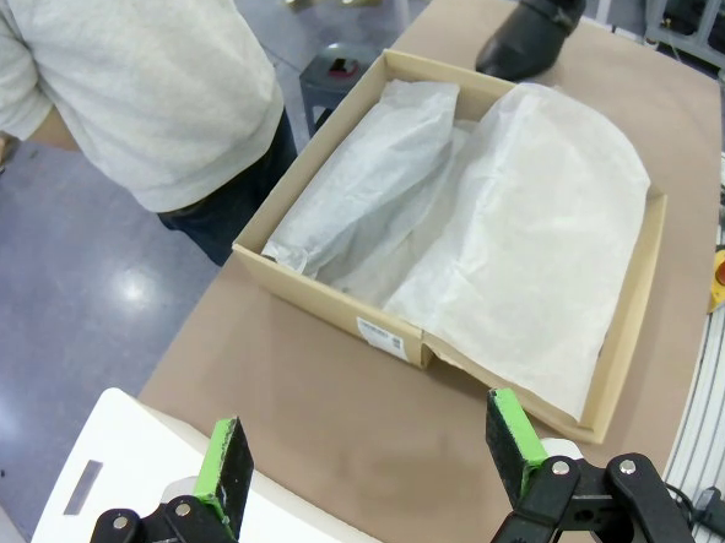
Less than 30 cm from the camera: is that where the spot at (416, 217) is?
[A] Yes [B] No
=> [B] No
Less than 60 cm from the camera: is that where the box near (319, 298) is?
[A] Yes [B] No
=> [A] Yes
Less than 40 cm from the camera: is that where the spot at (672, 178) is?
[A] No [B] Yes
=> [A] No
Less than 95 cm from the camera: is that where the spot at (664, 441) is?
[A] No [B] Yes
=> [B] Yes
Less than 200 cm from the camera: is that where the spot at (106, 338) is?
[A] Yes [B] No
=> [A] Yes
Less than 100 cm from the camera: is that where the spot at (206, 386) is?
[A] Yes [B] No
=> [A] Yes
